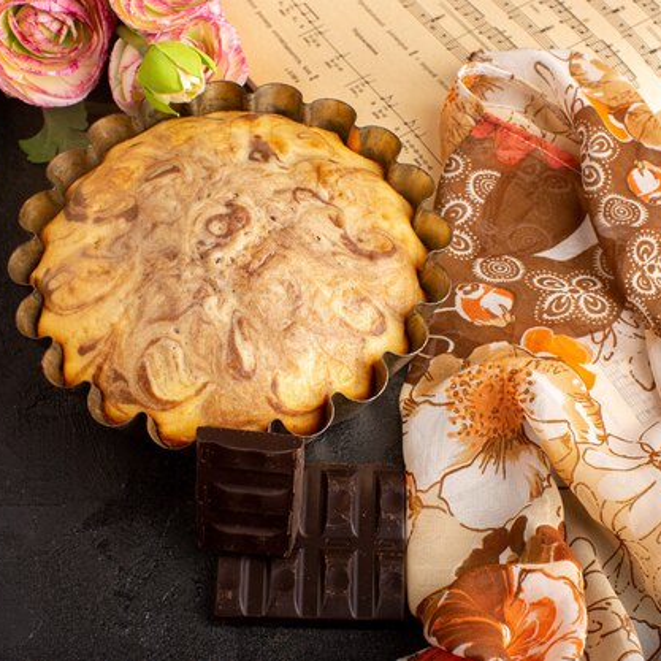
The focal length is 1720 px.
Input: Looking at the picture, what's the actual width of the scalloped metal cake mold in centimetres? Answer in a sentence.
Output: The real width of the scalloped metal cake mold is roughly 21.5 cm.
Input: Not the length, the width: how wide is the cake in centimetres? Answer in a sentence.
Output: The cake has a width of 18.8 cm.
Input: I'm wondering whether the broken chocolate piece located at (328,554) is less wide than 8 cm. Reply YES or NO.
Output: NO
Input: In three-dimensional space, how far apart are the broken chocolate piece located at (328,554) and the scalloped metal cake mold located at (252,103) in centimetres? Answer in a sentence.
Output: A straight line from the broken chocolate piece located at (328,554) to the scalloped metal cake mold located at (252,103) would be 24.0 cm long.
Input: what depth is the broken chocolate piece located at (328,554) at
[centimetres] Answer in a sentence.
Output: The image puts the broken chocolate piece located at (328,554) at a depth of 85.5 cm.
